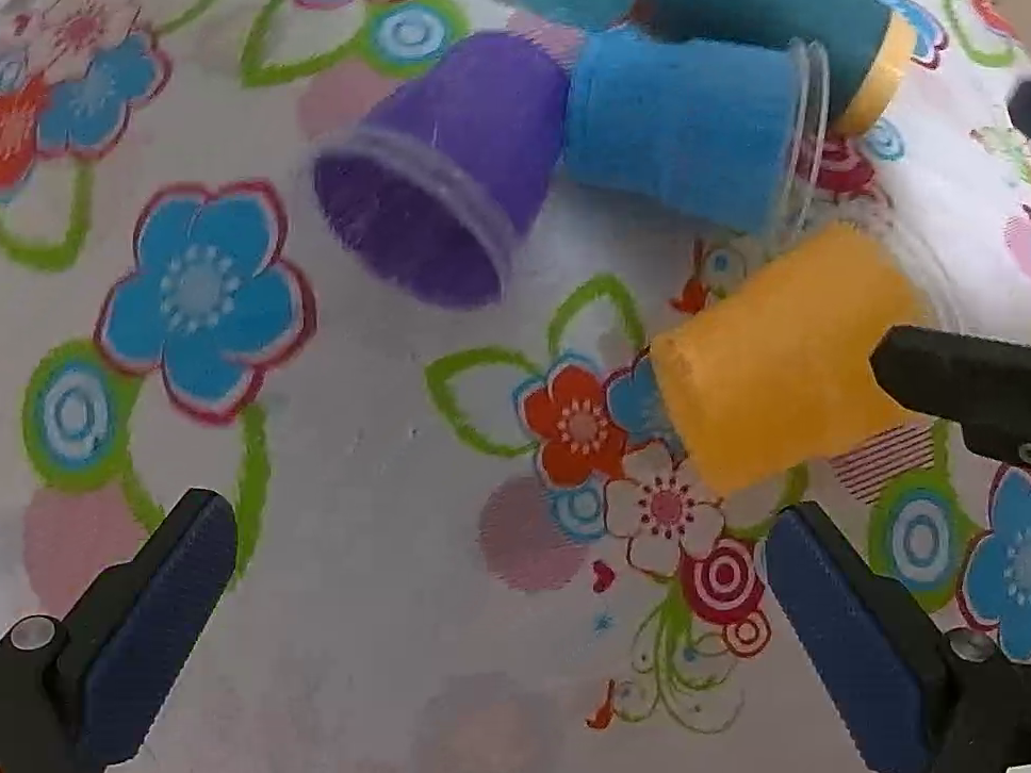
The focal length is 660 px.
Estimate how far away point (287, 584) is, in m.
0.187
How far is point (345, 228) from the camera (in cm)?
21.3
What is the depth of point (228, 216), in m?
0.230
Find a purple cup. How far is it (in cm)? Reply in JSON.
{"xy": [435, 190], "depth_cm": 15.5}
